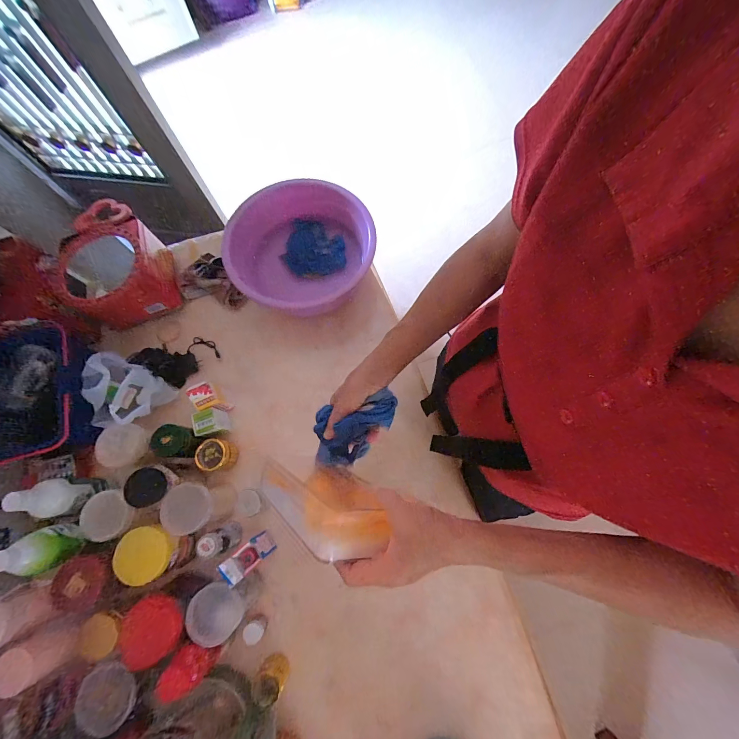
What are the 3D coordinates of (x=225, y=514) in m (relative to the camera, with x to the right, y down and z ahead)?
(-0.288, 0.290, 0.641)

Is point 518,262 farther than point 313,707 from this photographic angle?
No

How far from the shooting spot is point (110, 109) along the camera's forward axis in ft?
2.53

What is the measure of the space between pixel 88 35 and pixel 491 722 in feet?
4.77

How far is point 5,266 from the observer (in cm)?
58.4

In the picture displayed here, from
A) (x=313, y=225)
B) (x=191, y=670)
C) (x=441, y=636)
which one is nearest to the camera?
(x=191, y=670)

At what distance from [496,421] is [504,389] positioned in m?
0.04

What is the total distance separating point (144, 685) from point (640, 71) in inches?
35.72

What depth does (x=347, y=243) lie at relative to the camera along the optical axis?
79.0cm

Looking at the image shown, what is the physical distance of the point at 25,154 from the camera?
2.977ft

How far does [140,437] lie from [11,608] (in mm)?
275

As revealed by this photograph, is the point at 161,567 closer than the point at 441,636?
Yes

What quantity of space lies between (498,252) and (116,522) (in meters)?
0.73

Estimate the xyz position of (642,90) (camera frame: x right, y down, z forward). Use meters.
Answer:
(0.151, -0.155, 0.178)

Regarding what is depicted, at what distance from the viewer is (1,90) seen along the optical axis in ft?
2.45

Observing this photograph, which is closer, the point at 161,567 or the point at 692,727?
the point at 161,567

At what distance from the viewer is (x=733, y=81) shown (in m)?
0.17

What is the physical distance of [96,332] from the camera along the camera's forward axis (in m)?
0.71

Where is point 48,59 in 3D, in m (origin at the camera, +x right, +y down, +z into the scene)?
(-0.678, -0.655, 0.677)

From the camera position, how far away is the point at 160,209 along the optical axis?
3.659 feet

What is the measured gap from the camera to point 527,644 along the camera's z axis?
22.95 inches

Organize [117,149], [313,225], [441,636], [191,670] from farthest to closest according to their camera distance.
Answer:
[117,149] > [313,225] > [441,636] > [191,670]

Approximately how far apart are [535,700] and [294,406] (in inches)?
27.15
